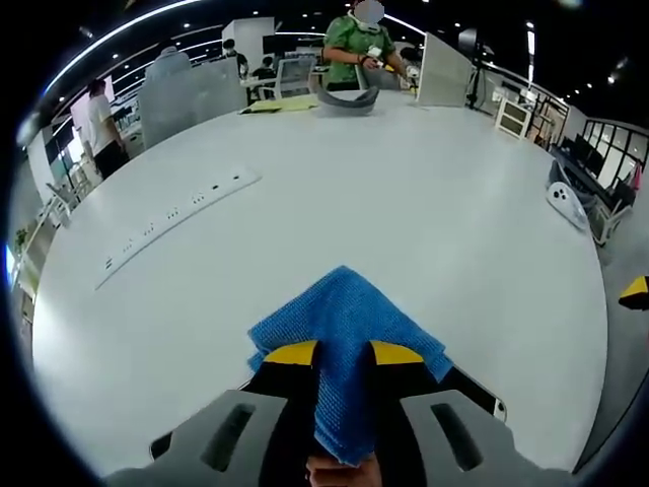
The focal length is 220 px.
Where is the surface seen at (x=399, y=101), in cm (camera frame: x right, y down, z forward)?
(27.0, -63.8, 75.0)

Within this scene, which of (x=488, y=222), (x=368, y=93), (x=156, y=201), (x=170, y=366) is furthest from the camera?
(x=368, y=93)

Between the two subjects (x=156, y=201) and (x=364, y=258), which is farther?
(x=156, y=201)

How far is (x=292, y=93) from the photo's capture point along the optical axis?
203.3cm

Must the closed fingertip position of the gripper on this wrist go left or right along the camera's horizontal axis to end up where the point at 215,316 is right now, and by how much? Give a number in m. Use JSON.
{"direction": "left", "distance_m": 0.094}

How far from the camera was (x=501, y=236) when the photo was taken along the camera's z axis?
20.9cm

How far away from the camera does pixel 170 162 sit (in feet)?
1.152

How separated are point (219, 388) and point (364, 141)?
1.364 feet

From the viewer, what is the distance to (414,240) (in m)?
0.201

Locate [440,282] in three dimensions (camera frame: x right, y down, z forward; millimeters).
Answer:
(89, 30, 169)

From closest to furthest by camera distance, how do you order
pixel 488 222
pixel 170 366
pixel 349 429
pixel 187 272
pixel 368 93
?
pixel 349 429
pixel 170 366
pixel 187 272
pixel 488 222
pixel 368 93

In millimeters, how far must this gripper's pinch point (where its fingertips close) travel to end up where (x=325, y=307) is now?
16

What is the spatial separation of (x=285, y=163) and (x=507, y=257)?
0.325 meters

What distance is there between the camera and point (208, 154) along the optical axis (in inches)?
13.75

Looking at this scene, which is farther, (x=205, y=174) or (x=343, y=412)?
(x=205, y=174)

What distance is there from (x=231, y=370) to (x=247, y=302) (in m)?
0.056

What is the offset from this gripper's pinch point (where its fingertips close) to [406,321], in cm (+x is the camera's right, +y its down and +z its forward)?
(4.7, -0.3, 0.5)

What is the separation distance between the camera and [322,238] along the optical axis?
200 mm

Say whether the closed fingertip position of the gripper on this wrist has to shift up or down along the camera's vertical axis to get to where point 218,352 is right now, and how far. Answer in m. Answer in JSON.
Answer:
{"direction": "down", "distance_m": 0.025}

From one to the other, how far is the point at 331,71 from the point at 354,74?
0.535 ft

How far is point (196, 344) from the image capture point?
4.97 inches

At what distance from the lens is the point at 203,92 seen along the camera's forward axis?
56.2cm

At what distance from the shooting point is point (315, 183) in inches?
10.33

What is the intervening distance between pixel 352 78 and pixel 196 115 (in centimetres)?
94.9

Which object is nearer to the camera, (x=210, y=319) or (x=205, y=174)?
(x=210, y=319)

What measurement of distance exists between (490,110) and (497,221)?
1.868 m

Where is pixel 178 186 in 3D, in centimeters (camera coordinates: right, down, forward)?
(-26.3, -10.3, 27.5)
